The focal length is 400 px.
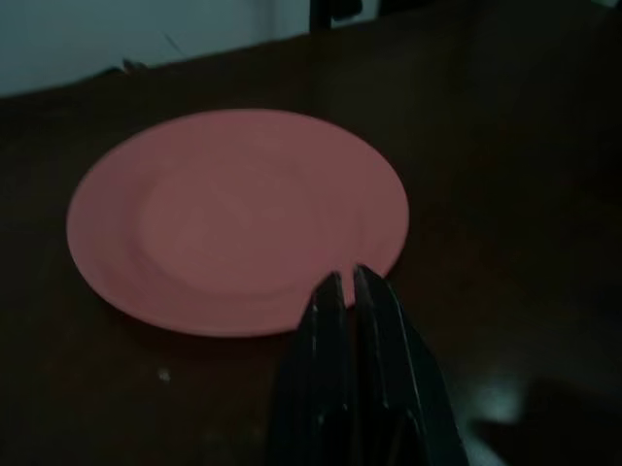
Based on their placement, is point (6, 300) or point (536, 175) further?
point (536, 175)

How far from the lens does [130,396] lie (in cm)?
17.0

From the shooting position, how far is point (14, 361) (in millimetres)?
178

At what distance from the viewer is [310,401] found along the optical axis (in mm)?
66

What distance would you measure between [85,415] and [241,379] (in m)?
0.065

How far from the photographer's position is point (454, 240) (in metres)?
0.248

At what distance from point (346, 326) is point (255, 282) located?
141mm

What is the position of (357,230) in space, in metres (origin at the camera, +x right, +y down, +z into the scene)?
(0.024, -0.001, 0.238)

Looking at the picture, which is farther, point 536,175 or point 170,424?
point 536,175

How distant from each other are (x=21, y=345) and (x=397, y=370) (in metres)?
0.192

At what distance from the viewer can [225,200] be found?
263 millimetres

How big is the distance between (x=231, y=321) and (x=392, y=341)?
0.397 ft

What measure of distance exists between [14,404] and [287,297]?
124 millimetres

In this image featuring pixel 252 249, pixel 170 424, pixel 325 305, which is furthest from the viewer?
pixel 252 249

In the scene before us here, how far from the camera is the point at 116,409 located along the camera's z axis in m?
0.166

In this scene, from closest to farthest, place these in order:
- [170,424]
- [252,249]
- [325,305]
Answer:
[325,305]
[170,424]
[252,249]

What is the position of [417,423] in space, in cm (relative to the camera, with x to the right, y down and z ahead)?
(1.6, 3.0, 6.2)

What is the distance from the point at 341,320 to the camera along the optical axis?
0.268 ft

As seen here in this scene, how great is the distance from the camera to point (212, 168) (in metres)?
0.283

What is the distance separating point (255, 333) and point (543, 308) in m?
0.155

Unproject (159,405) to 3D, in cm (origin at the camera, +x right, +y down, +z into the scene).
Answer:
(-6.7, 7.4, 16.8)

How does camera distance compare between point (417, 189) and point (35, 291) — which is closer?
point (35, 291)

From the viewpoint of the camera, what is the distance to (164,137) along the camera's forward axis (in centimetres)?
28.7
